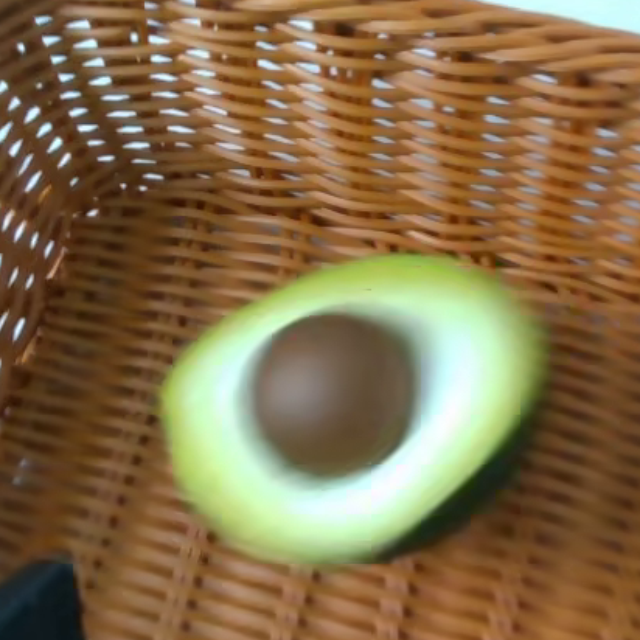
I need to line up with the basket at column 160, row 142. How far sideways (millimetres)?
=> Left 71 millimetres.
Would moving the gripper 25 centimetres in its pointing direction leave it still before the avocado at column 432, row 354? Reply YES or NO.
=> NO.
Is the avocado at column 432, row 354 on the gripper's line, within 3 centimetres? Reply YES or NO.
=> YES.
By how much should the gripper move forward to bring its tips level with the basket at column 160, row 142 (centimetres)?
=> 17.0 centimetres.
